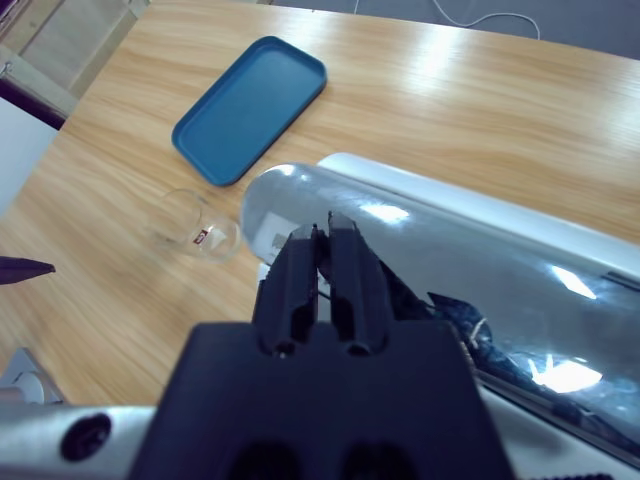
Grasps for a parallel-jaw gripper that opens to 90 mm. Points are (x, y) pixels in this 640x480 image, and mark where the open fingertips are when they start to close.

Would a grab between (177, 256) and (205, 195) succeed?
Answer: Yes

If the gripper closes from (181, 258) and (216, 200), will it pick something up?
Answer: Yes

